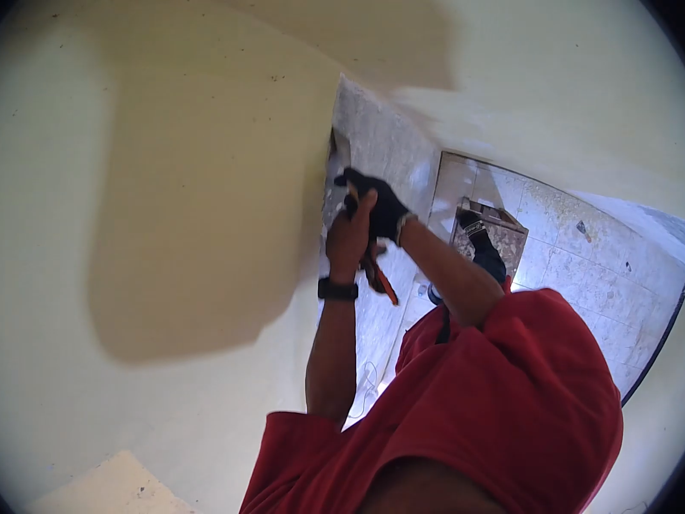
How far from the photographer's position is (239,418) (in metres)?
0.457

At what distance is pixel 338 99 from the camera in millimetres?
413

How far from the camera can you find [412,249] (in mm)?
394

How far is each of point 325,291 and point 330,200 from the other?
191 millimetres

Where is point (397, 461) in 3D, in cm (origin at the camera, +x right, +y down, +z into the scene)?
(4.4, 15.6, 15.3)

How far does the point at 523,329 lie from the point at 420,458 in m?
0.152

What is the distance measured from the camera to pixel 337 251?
0.387m

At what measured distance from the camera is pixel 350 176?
43.1cm

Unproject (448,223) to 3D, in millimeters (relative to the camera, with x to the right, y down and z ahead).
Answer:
(822, -259, 1919)

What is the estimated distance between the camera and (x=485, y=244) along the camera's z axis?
3.453ft

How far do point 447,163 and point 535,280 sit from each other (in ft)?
3.714

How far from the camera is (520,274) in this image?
1.714m

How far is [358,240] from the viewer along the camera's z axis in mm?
386

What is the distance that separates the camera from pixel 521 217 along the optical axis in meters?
1.601

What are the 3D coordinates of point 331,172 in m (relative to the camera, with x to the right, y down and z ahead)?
(-0.020, -0.154, 0.464)
